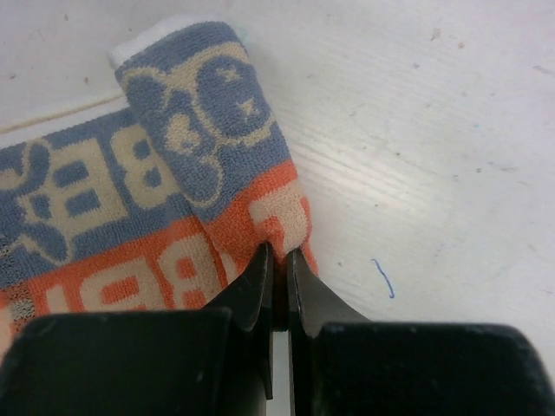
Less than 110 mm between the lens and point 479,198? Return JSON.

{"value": false}

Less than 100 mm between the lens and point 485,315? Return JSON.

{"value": false}

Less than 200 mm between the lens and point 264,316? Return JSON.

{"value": true}

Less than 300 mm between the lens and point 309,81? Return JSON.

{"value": true}

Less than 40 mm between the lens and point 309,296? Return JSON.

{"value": false}

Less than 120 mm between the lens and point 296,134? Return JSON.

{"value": false}

